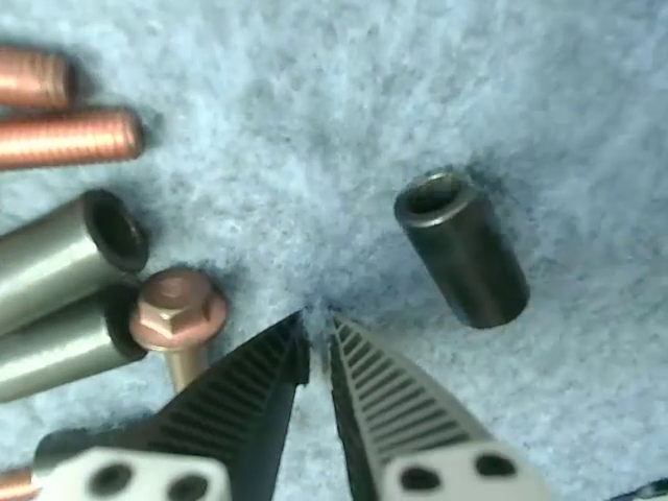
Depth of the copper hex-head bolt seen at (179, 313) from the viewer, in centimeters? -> 9.5 centimeters
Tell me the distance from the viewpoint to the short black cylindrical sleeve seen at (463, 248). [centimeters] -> 9.0 centimeters
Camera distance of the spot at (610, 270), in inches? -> 4.6 inches
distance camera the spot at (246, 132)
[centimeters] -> 8.9 centimeters
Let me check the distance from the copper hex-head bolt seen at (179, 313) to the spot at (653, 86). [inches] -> 4.0 inches
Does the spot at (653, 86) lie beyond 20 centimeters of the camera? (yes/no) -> no
